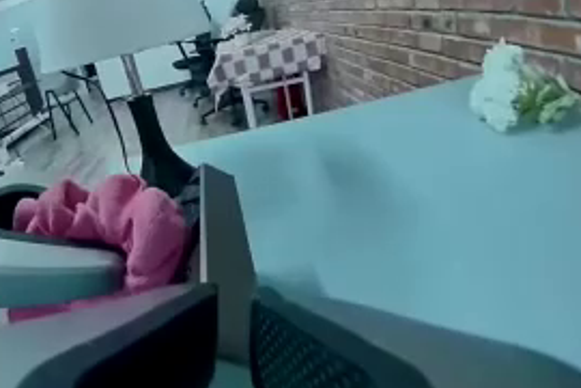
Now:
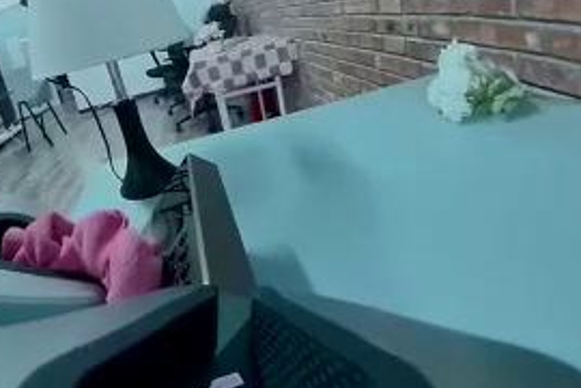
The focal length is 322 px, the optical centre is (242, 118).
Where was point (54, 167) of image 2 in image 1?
[79, 155]
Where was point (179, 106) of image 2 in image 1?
[205, 99]
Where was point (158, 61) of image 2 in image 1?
[184, 53]
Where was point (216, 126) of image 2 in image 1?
[241, 120]
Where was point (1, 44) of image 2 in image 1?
[30, 33]
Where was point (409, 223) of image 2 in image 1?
[450, 249]
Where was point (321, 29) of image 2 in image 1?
[352, 23]
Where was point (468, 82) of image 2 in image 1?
[515, 88]
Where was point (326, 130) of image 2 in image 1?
[356, 132]
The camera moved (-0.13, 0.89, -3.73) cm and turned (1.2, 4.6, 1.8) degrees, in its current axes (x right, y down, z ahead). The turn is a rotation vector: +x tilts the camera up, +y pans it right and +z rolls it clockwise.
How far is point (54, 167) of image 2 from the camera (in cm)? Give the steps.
Same point in image 1: (79, 155)
Lens distortion: too large to triangulate
Estimated depth: about 284.8 cm
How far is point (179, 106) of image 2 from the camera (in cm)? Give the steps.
Same point in image 1: (205, 99)
Lens distortion: small
Corrected for the turn = (205, 99) rotated by (-1.2, -4.6, -1.8) degrees = (178, 107)
Parallax in x = 178 - 179 = -1 px, too small to triangulate
Estimated depth: about 376.6 cm
